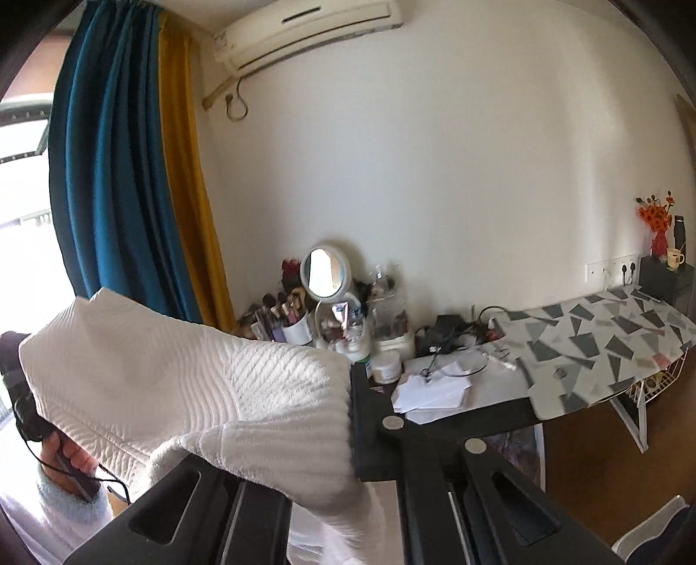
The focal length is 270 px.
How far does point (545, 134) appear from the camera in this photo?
66.0 cm

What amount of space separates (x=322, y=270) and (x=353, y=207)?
256 millimetres

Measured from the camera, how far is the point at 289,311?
3.016ft

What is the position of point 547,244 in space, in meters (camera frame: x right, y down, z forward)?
(0.773, -0.182, 0.795)

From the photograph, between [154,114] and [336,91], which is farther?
[336,91]

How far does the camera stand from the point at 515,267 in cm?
85.7

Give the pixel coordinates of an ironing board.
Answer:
[609,343]

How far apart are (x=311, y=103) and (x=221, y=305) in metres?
0.833

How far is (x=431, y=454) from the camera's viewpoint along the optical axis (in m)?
0.061

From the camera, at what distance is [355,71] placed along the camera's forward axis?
2.463ft

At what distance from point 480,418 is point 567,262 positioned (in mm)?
751

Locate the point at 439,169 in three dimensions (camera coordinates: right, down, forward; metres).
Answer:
(0.328, -0.427, 0.821)

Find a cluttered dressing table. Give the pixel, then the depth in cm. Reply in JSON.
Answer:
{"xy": [435, 391], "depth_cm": 63.4}

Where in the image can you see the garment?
(174, 382)

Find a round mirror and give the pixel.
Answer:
(324,271)

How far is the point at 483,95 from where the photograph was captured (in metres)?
0.679

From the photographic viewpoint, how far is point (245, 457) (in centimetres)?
6.0

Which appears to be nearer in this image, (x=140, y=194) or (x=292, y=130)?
(x=140, y=194)

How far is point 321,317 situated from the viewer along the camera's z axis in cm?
95.8

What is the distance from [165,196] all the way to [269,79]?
0.682m

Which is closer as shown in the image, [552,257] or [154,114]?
[154,114]
